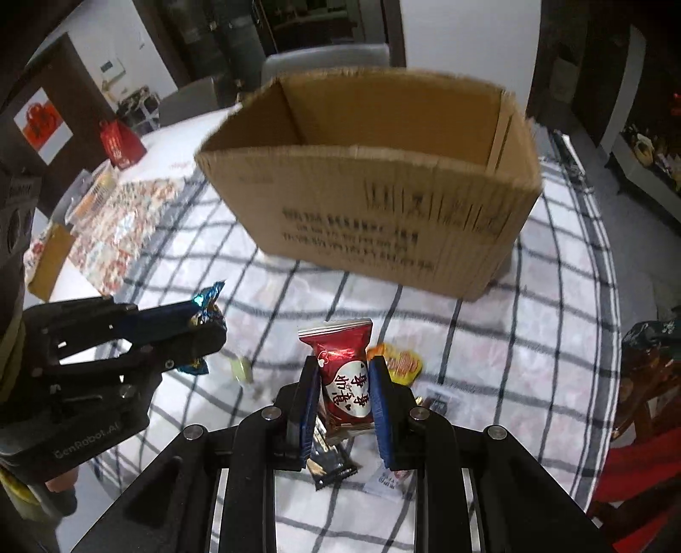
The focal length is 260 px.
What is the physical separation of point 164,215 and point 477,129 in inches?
19.66

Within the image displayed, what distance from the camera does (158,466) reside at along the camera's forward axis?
1.92 inches

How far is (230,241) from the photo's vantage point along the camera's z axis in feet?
1.04

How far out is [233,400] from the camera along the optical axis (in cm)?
22.9

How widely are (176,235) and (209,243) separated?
0.09 m

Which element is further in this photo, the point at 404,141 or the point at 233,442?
the point at 404,141

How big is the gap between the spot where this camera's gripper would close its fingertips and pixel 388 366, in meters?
0.08

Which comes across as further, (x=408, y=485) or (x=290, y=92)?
(x=290, y=92)

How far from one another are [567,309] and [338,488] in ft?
0.94

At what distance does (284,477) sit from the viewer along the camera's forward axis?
19.1 cm

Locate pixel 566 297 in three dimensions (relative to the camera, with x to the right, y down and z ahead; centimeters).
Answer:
(24.0, 0.5, 20.9)

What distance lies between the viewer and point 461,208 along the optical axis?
126 mm

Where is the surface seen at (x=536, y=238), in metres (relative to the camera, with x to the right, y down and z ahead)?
(0.225, -0.064, 0.244)

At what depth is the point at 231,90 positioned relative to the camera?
0.59 meters

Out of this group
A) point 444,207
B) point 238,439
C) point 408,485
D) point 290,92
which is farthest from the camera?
point 290,92

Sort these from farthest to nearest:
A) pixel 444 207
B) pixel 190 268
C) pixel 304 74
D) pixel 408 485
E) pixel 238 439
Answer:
pixel 190 268 → pixel 304 74 → pixel 408 485 → pixel 444 207 → pixel 238 439

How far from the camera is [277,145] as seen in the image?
0.822 ft

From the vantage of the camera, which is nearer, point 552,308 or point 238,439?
point 238,439

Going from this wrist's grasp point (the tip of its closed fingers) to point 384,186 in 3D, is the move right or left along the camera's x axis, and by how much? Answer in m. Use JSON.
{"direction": "right", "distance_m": 0.020}

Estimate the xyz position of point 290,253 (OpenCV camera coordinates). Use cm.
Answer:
(-5.6, -4.0, 26.4)

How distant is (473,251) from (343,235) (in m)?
0.10

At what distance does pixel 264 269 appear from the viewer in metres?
0.29

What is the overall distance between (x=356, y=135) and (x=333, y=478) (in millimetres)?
342

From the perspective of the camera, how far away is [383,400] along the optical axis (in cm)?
8.9

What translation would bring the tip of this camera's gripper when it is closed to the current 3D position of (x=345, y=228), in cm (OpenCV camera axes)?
(0.0, -8.3, 5.6)

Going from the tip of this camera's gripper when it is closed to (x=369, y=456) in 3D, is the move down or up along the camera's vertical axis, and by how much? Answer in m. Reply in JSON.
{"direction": "down", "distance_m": 0.101}

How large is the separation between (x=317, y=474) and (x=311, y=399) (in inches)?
5.77
